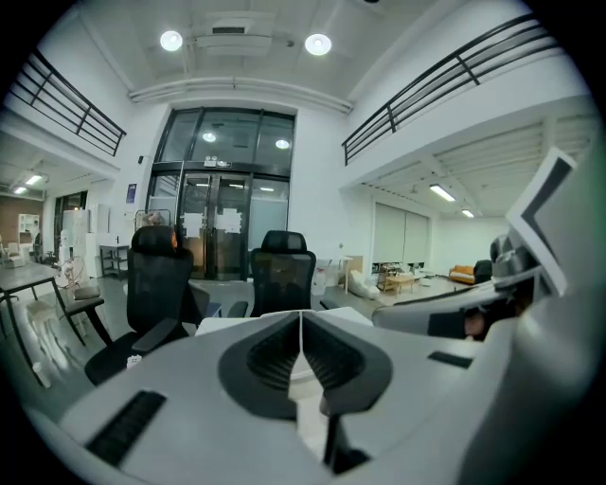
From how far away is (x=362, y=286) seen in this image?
282.0 centimetres

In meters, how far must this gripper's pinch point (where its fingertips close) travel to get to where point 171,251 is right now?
0.884

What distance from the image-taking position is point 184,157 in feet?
8.075

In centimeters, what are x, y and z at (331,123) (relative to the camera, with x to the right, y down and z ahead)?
(81.7, -324.9, 317.5)

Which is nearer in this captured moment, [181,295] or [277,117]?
[181,295]

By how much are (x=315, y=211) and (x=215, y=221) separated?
2216 millimetres

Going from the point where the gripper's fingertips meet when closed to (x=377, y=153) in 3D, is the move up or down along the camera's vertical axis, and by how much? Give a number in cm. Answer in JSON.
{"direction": "up", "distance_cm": 162.4}

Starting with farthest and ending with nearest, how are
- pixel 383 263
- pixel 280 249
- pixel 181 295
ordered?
pixel 383 263 > pixel 280 249 > pixel 181 295

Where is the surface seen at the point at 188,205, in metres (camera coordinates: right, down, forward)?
(-2.458, -0.833, 2.595)

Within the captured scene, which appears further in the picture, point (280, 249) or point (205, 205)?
point (205, 205)

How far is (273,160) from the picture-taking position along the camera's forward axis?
3.109 meters

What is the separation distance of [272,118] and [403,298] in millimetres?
5683

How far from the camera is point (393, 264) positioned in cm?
397.4

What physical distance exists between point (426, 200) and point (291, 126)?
4770 millimetres

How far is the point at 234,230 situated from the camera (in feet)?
9.517

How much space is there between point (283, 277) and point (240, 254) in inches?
89.50

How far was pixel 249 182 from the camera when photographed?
294.1cm

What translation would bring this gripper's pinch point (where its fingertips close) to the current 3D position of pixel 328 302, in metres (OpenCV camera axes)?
(0.161, 0.329, 0.761)

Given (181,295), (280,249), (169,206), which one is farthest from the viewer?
(169,206)

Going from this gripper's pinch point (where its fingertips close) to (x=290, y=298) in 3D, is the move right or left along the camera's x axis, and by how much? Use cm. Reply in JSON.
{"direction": "left", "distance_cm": 9.4}

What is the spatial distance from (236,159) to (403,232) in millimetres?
5368

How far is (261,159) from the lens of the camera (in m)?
3.032

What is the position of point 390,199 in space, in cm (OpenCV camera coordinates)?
(269.1, -133.0, 383.4)

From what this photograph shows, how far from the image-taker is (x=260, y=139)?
3.001 metres

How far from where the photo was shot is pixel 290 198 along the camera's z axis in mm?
3060

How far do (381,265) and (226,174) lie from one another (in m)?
4.691

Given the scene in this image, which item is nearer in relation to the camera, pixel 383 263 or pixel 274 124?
pixel 274 124
